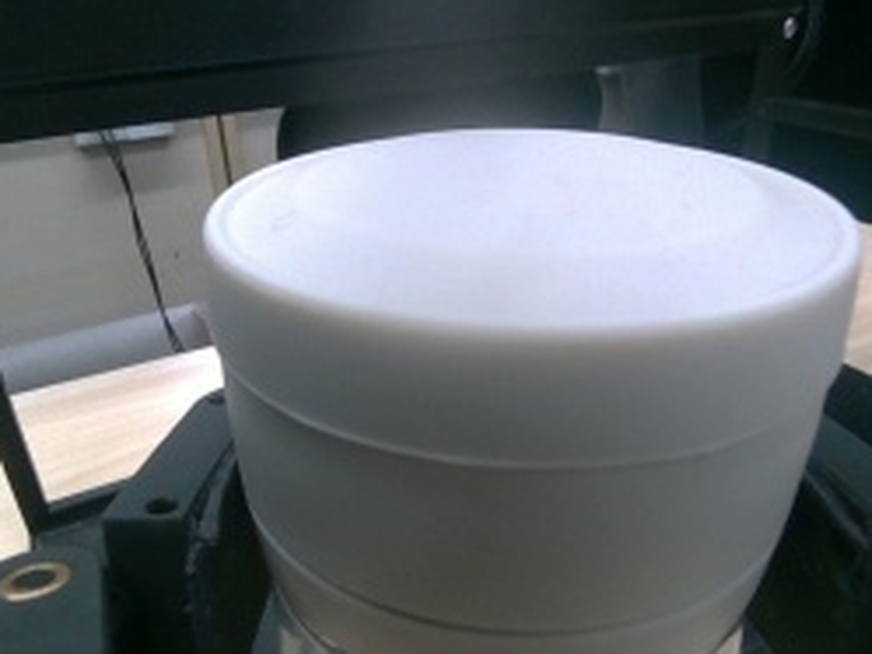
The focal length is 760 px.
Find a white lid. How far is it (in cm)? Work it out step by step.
Location: (474, 278)
Edges: (211, 297), (849, 297)
Apparent size = 849 - 211 = 638 px
Physical size: about 5.1 cm
Distance from the camera = focal length * physical size / apparent size = 760 * 5.1 / 638 = 6.1 cm
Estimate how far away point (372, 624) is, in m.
0.07
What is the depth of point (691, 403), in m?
0.05
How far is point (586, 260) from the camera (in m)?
0.06
